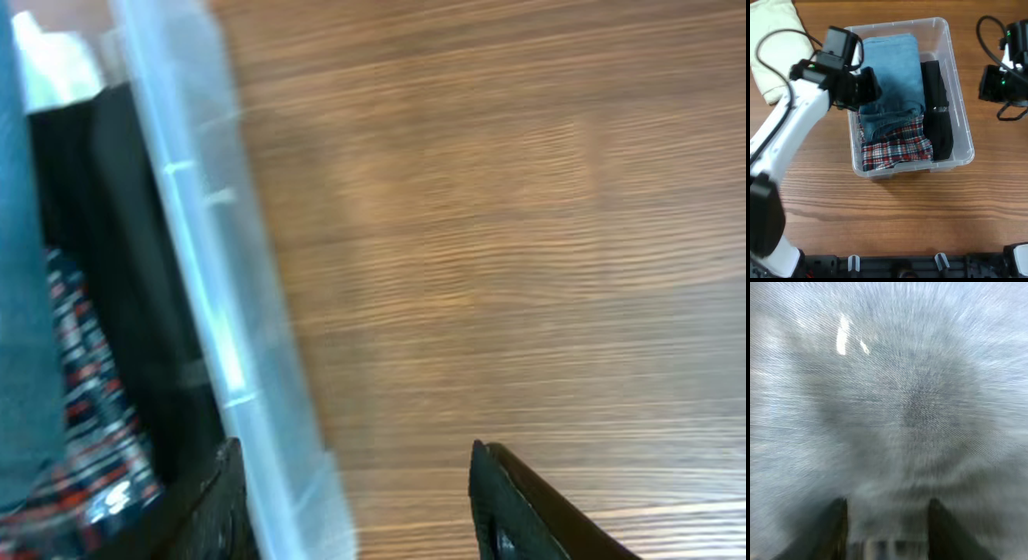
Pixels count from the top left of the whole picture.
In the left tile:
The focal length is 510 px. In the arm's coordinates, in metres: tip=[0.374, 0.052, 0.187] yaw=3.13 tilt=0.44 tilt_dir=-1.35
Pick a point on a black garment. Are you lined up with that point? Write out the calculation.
Black garment: at (110, 267)
Spot straight below the gripper: (407, 337)
Error right in the image ≈ -0.141 m
Error up in the image ≈ 0.037 m
Image right, in the arm's axes = (cos(yaw), sin(yaw)) = (cos(3.13), sin(3.13)) = (-1.000, 0.012)
Image up, in the arm's axes = (-sin(yaw), cos(yaw)) = (-0.012, -1.000)
Move = error right × image right + error up × image up = -0.141 × (-1.000, 0.012) + 0.037 × (-0.012, -1.000) = (0.141, -0.039) m
New position = tip + move = (0.374, 0.052) + (0.141, -0.039) = (0.515, 0.013) m
Distance to move = √(0.141² + (-0.039)²) = 0.146 m
Lined up (within 0.02 m)? 0.146 ≥ 0.02, so no
